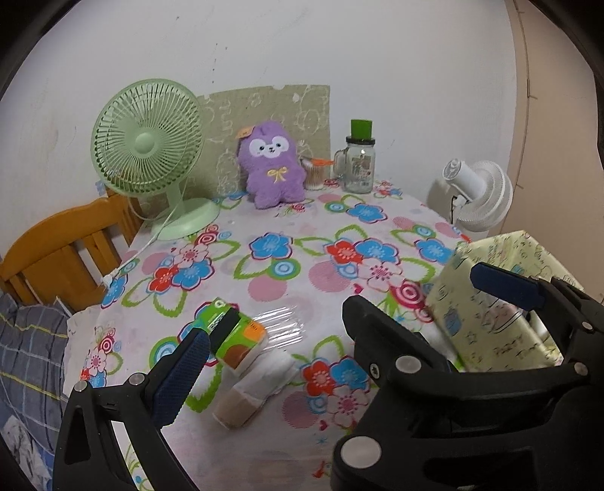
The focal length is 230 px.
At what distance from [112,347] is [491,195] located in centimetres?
101.5

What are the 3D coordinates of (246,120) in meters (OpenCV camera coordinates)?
(-0.145, -0.358, 0.489)

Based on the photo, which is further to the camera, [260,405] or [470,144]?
[470,144]

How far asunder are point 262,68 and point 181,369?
62.2 cm

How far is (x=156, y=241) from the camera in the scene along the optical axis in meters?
0.42

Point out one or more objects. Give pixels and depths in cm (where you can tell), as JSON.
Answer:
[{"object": "flowered counter", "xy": [287, 242], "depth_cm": 38.9}, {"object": "white fan", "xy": [479, 196], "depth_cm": 61.6}, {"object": "tissue pack", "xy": [236, 336], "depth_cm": 20.8}, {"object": "wooden chair", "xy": [64, 246]}, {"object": "glass jar", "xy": [359, 162]}, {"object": "green fan", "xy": [147, 151], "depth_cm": 27.5}]

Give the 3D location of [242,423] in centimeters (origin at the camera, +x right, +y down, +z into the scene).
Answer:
(-5.6, 14.2, 16.6)

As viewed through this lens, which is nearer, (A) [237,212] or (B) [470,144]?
(A) [237,212]

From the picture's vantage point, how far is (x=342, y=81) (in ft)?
1.58

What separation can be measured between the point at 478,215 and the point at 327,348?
2.398ft

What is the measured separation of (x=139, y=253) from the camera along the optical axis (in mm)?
388

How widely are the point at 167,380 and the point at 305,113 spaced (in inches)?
24.86

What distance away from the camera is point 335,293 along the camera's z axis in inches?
11.68

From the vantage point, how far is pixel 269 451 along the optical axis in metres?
0.15

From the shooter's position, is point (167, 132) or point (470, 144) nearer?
point (167, 132)

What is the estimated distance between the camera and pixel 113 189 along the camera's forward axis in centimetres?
29.1

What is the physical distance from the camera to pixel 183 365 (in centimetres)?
8.1

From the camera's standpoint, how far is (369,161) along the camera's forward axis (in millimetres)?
500
